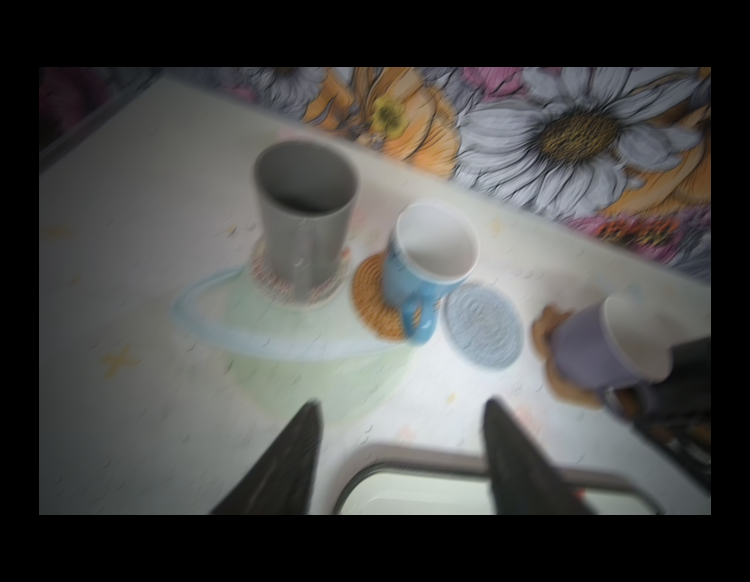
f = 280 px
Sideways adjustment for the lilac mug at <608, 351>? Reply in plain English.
Approximately 216 millimetres to the right.
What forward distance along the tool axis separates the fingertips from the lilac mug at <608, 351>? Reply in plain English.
Around 154 millimetres to go.
